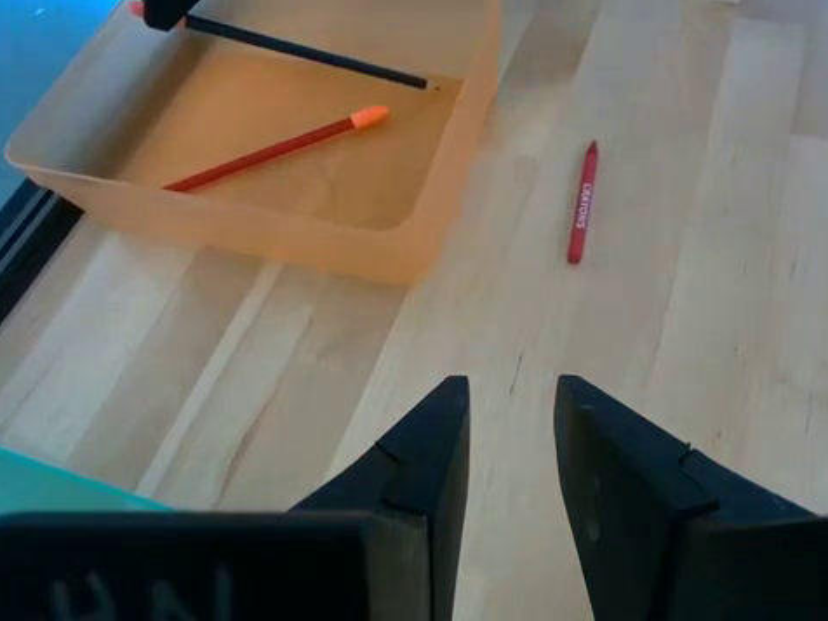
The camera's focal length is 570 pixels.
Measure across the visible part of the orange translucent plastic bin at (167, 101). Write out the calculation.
Actual span ≈ 27.3 cm
Opposite edges: (13, 139), (477, 139)
Span in the image = 477 − 13 = 464 px
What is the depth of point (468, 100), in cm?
32.7
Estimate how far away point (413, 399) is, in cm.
29.7
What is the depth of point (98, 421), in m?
0.311
